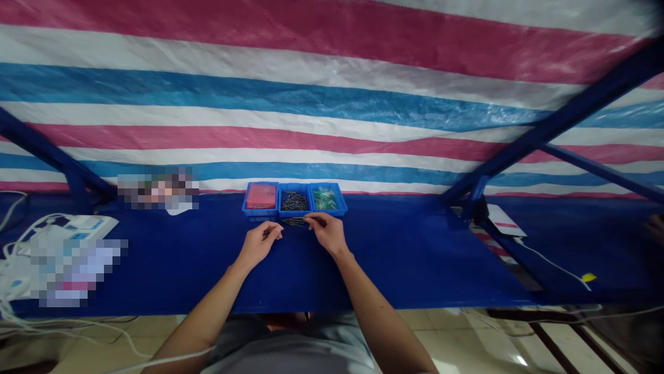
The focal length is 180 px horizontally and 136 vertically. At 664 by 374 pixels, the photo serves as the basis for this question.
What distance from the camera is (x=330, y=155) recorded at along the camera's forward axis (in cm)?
54.5

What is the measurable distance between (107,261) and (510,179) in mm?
1199

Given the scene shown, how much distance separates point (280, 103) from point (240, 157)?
0.701 ft

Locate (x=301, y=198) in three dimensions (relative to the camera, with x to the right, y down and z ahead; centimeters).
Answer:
(-10.1, 5.1, 56.0)

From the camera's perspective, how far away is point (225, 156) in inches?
17.61

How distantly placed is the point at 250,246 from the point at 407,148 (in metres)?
0.532

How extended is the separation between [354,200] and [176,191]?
0.576m

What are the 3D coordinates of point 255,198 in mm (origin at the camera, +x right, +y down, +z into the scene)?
(-223, 46, 482)

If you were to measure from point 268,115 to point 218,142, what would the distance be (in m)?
0.166

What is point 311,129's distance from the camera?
43.4 cm

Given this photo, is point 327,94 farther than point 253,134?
No

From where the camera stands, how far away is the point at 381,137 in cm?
46.6

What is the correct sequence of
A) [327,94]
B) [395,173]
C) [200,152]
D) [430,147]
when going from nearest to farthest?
[327,94] < [200,152] < [430,147] < [395,173]

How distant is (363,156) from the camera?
0.565 metres

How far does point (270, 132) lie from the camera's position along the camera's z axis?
0.432 m

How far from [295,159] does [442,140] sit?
393 millimetres

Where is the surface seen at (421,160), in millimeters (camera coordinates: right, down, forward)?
(256, -103, 590)

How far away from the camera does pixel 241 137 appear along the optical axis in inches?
16.94

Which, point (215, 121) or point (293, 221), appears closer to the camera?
point (215, 121)

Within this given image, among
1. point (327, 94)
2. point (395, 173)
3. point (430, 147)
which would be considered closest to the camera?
point (327, 94)

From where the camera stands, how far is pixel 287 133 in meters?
0.442

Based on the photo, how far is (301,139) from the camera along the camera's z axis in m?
0.461
